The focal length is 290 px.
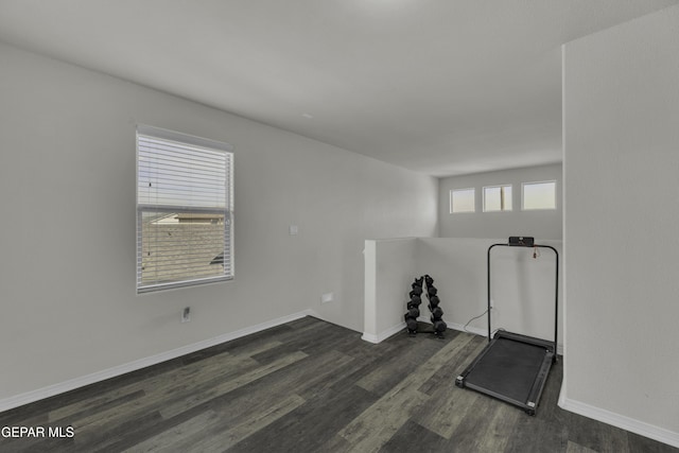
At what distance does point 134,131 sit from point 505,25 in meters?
3.14

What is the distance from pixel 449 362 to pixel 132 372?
2951 mm

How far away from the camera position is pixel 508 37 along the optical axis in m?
2.02

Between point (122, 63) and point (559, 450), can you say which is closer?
point (559, 450)

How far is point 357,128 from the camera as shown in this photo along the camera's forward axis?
3.94 metres

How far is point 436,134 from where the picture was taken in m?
4.22

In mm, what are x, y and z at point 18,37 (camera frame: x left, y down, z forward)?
(2262, -1331, 2021)

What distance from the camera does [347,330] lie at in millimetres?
3629

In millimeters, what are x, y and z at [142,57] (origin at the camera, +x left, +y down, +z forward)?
(1547, -1326, 2254)

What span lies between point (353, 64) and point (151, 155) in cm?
211

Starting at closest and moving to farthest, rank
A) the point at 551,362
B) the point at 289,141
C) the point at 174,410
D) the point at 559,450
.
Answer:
1. the point at 559,450
2. the point at 174,410
3. the point at 551,362
4. the point at 289,141

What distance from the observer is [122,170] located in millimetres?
2605

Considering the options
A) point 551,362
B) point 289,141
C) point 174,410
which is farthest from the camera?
point 289,141

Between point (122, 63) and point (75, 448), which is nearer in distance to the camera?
point (75, 448)

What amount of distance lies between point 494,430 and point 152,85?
3.94 m

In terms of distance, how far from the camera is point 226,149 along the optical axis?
333 centimetres

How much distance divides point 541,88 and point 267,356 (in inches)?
149

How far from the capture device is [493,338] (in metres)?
3.09

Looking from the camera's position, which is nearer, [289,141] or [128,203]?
[128,203]

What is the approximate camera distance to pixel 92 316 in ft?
8.04

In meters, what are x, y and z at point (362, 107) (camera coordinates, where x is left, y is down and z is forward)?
(-0.26, -1.34, 3.24)

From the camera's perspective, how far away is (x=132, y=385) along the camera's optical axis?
241cm

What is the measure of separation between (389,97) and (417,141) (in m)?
1.77
